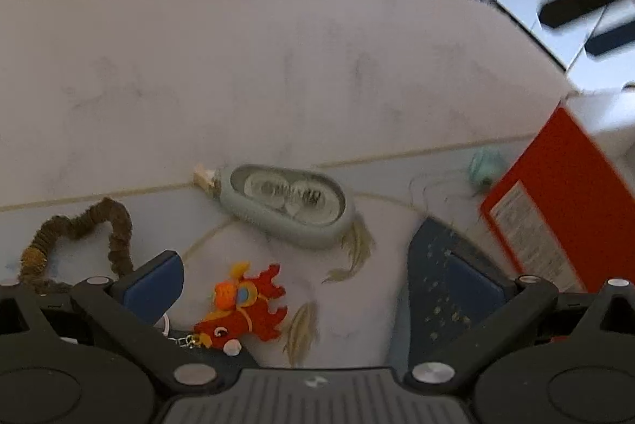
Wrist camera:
The arm nudges the brown scrunchie directly toward the grey tape dispenser. In which image direction does the brown scrunchie move, right or left?
Answer:
right
If this image were rotated 180 degrees, on which side of the grey tape dispenser would the brown scrunchie be, right or left?
Answer:
right
Measuring sideways from the open box at (x=606, y=225), which edge of the frame, left or right, could a ruler reach in the shortest distance?
Answer:
right
